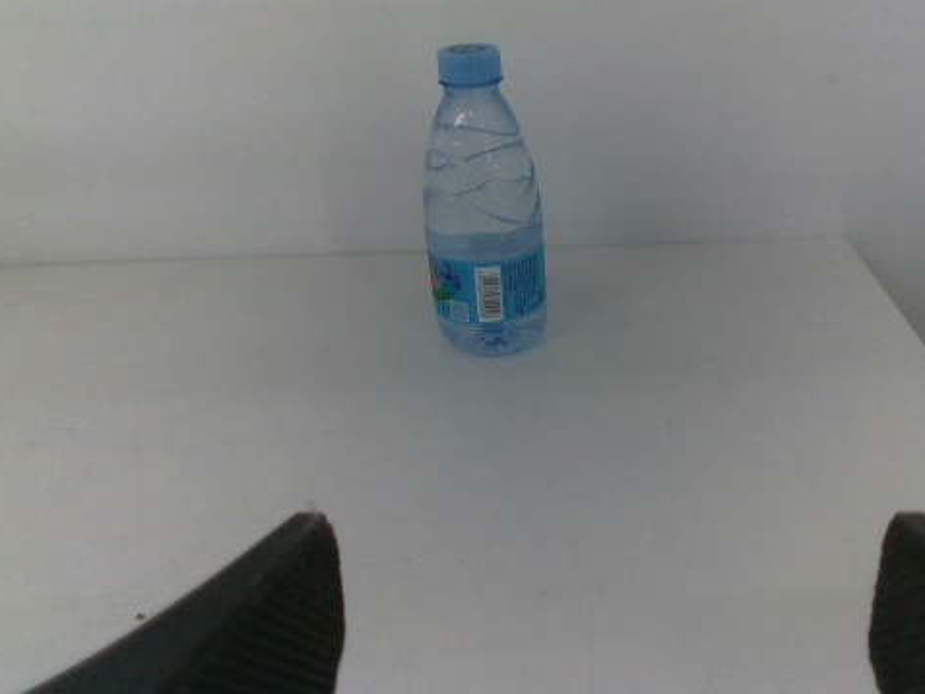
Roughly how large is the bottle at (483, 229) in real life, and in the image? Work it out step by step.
Real size ≈ 16.6 cm
Opposite edges: (471, 46), (492, 353)
Size in the image = √((492 − 471)² + (353 − 46)²) = 308 px
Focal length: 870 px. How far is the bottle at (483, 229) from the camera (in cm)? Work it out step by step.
Distance = focal length × real size / size in the image = 870 × 16.6 / 308 = 46.9 cm
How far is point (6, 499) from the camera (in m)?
0.404
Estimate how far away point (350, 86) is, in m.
0.579
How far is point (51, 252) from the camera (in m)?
0.636
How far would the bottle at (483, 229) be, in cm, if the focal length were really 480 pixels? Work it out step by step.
Distance = focal length × real size / size in the image = 480 × 16.6 / 308 = 25.9 cm
